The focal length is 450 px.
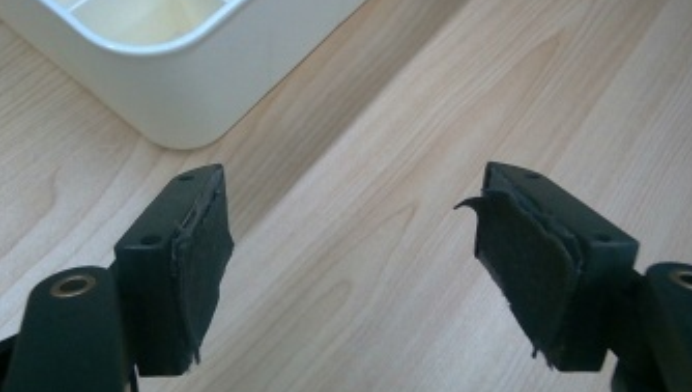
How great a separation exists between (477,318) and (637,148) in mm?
132

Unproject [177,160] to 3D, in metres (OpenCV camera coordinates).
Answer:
(-0.079, -0.016, 0.206)

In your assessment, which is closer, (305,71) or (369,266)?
(369,266)

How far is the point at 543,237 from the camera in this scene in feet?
0.268

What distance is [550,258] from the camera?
80mm

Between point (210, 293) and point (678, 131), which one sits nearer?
point (210, 293)

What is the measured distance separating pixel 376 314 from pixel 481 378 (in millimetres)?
50

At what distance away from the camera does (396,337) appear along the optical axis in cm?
18.8

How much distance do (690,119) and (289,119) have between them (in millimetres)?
219

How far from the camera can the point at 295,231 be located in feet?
0.657

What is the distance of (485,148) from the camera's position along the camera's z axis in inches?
9.07

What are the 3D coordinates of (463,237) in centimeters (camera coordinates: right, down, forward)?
(5.4, 1.9, 21.0)

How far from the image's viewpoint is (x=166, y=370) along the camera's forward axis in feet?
0.254

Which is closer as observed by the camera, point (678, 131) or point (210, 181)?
point (210, 181)

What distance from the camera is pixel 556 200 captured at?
0.291 feet

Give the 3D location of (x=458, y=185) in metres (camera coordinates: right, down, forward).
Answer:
(0.054, -0.005, 0.220)

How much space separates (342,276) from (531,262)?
11.7cm

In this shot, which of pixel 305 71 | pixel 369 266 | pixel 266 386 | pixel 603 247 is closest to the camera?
pixel 603 247

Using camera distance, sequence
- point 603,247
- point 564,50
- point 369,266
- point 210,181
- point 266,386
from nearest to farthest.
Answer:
point 603,247
point 210,181
point 266,386
point 369,266
point 564,50

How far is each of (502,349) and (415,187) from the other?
80 mm

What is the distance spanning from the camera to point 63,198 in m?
0.192

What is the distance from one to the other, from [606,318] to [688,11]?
30.1 centimetres

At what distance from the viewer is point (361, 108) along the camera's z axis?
230mm
